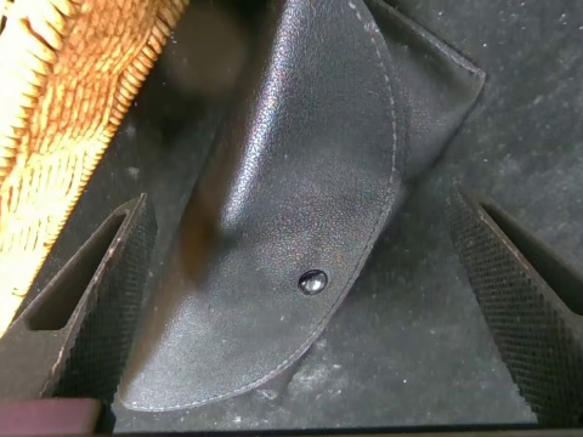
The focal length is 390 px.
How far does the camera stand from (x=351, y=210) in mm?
114

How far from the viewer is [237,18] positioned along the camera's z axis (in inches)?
5.01

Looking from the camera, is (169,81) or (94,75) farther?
(169,81)

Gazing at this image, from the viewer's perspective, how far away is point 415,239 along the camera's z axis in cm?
15.1

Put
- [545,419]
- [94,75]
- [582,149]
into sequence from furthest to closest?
[582,149], [94,75], [545,419]

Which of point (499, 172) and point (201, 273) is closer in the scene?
point (201, 273)

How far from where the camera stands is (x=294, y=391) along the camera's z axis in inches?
7.43

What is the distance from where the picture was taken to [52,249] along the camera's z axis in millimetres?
172

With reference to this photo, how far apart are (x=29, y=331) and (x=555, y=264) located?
108 mm

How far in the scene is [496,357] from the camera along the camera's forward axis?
0.558 feet

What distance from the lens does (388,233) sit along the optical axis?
151 millimetres

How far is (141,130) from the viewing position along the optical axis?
5.77 inches

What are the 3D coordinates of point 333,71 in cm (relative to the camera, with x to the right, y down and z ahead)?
(1.0, -3.6, 9.5)

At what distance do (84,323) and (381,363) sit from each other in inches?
5.57

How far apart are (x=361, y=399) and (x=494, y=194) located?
113 mm

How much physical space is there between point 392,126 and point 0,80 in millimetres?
91

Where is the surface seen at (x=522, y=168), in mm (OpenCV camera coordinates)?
(78, -17, 137)
